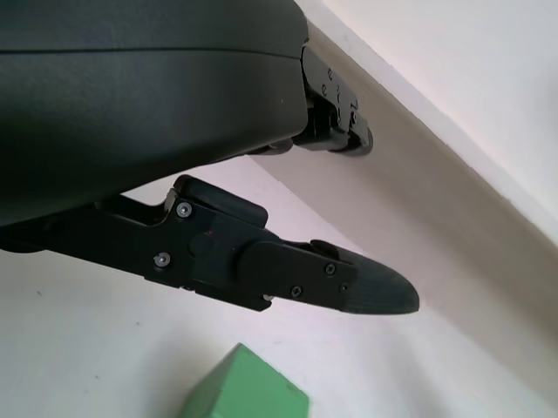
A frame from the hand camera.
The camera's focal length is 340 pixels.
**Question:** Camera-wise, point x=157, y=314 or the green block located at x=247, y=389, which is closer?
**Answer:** the green block located at x=247, y=389

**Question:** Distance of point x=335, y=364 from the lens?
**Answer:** 25.9cm

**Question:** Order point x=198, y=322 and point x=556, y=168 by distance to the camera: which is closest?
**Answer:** point x=198, y=322

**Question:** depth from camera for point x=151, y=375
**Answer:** 17.3cm

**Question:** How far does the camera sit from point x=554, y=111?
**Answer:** 44.2cm

